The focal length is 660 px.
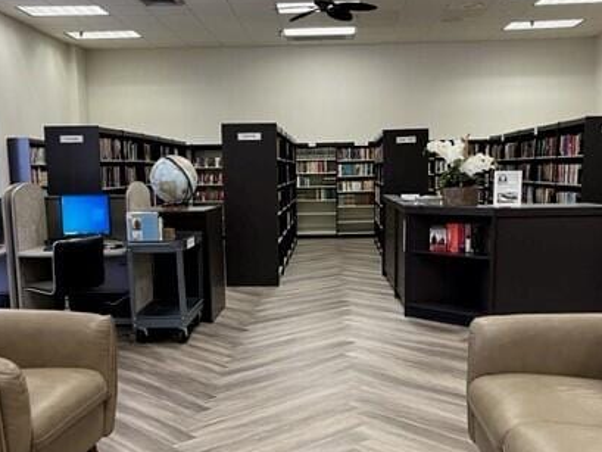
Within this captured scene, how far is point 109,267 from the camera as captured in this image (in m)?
5.90

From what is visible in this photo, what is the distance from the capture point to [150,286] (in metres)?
5.76

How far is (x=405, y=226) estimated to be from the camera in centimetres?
608

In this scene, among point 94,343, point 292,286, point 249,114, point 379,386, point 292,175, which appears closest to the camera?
point 94,343

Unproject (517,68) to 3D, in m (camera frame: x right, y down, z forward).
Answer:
(4.14, -3.00, 12.93)

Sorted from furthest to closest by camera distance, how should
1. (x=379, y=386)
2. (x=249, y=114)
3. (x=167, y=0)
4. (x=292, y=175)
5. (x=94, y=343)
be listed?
(x=249, y=114) > (x=292, y=175) > (x=167, y=0) > (x=379, y=386) > (x=94, y=343)

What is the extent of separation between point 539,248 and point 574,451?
11.9 ft

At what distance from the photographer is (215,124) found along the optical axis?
13.1 metres

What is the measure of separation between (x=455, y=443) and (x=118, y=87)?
37.6 ft

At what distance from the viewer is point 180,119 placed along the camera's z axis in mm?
13153

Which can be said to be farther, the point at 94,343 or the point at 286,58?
the point at 286,58

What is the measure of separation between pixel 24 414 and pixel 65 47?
11260 mm

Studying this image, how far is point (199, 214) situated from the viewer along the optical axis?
5.75 meters

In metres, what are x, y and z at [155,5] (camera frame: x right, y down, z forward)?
(-2.06, -3.10, 9.59)

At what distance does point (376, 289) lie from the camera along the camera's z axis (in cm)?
752

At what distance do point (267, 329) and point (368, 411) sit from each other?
2131mm

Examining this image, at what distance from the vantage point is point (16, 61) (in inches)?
403

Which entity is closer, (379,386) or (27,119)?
(379,386)

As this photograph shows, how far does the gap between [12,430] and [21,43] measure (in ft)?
31.5

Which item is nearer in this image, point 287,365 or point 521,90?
point 287,365

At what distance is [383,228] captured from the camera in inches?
355

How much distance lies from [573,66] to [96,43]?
29.3 ft

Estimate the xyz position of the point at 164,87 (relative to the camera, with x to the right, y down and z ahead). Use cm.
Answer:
(-266, -267, 1307)
